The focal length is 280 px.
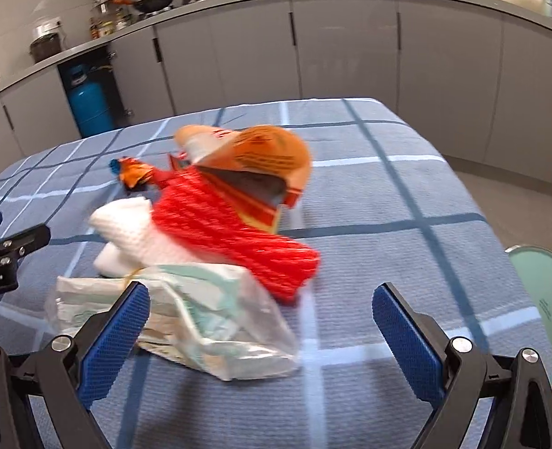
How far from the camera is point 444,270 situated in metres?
0.179

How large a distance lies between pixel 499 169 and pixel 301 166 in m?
1.252

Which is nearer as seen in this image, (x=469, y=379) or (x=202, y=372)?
(x=469, y=379)

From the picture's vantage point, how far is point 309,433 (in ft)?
0.380

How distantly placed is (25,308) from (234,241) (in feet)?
0.718

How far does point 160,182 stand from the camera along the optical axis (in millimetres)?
240

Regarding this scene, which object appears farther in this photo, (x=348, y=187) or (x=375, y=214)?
(x=348, y=187)

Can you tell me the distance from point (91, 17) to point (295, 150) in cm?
255.7

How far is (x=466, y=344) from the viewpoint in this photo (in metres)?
0.066

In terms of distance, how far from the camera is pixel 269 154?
0.175 m

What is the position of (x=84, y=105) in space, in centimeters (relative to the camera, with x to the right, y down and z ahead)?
(-124.3, -76.2, 142.7)

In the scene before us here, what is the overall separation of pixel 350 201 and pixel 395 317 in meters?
0.167

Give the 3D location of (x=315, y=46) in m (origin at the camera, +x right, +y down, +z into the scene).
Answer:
(0.171, -0.716, 0.990)

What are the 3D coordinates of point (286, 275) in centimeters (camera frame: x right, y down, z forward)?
(0.6, 3.0, 16.9)

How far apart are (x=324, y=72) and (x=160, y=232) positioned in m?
1.122

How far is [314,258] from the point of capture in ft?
0.552

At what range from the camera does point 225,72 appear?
1240 mm

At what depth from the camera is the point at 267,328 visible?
149 mm

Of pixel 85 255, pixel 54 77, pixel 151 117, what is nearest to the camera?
pixel 85 255

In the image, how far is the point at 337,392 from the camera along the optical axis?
131 mm

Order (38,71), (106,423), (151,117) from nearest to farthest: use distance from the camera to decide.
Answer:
1. (106,423)
2. (38,71)
3. (151,117)

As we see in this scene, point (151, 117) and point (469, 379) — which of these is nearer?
point (469, 379)

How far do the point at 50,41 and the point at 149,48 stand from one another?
746 mm
